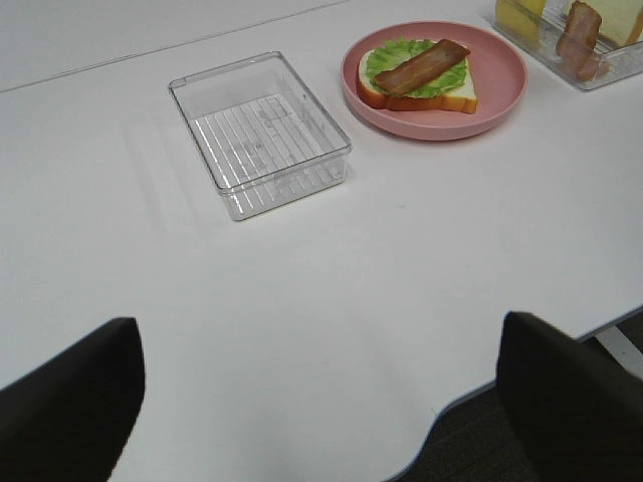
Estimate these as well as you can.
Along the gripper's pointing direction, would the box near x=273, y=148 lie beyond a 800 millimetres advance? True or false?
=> false
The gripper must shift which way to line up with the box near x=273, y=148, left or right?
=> left
